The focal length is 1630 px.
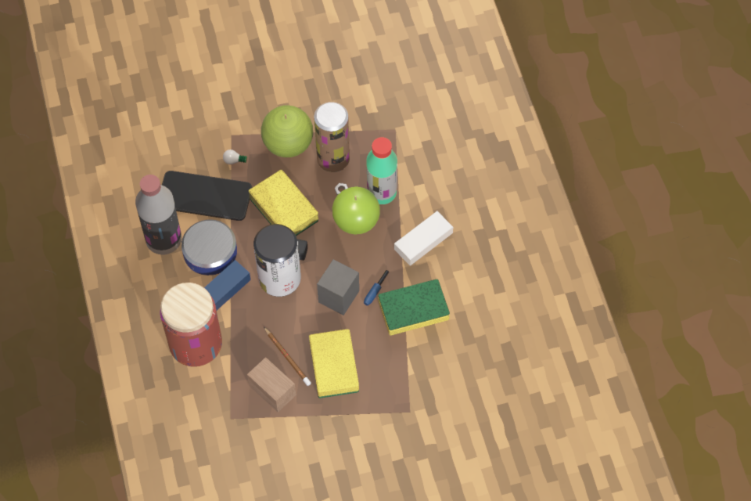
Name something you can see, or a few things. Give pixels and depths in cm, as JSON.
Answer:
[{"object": "sponge", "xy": [334, 363], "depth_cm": 244.3}]

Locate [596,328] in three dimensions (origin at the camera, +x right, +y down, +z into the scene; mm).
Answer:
(339, 120, 2498)

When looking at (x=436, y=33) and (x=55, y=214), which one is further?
(x=55, y=214)

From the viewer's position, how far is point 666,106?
3.68 m

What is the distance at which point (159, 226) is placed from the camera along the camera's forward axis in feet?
8.13

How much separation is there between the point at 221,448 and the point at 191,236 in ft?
1.13

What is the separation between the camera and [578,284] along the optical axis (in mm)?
2533

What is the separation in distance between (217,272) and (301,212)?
16.2cm

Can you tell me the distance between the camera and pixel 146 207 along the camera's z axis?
2443mm

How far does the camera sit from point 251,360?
97.42 inches

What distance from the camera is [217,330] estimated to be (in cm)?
242.6

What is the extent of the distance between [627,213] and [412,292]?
117.1cm

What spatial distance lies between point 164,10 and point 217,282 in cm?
54.5

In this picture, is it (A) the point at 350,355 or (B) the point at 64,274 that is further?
(B) the point at 64,274

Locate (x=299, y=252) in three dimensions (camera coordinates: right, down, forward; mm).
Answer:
(-119, 3, 2530)

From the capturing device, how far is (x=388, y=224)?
2583mm

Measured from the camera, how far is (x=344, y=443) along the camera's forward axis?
2.41 m

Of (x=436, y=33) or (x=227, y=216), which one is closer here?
(x=227, y=216)
